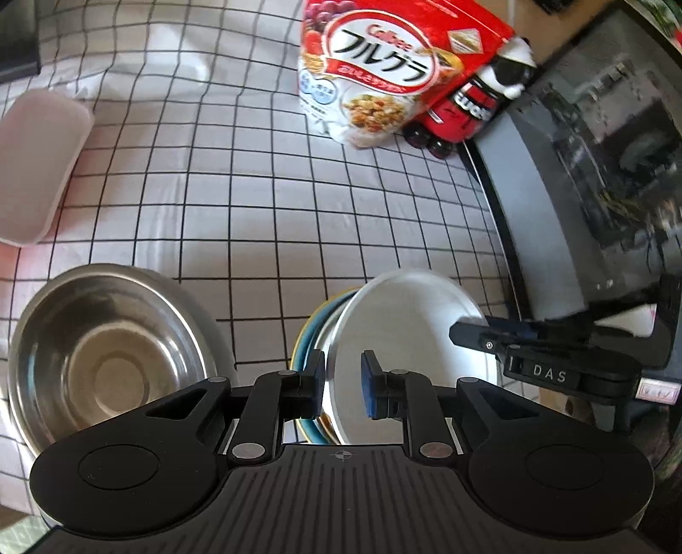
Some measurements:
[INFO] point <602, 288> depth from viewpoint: 11.8 inches.
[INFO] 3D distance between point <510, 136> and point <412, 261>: 10.7 inches.
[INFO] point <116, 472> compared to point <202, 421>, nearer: Point <116, 472>.
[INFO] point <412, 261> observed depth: 15.3 inches.
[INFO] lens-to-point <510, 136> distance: 16.6 inches.
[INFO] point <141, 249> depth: 10.2 inches.
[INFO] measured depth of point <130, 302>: 8.2 inches.
